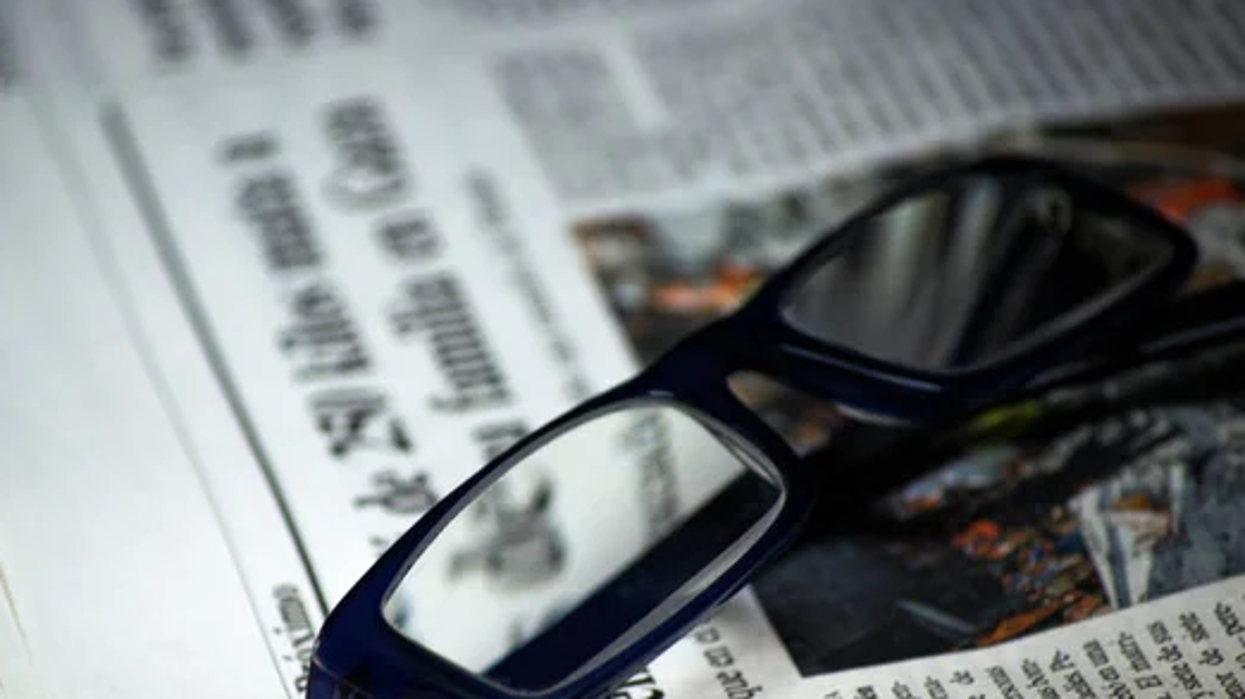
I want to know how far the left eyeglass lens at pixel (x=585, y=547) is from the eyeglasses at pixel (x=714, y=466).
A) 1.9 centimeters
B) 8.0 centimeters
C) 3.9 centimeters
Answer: A
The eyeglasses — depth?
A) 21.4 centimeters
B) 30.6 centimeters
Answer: B
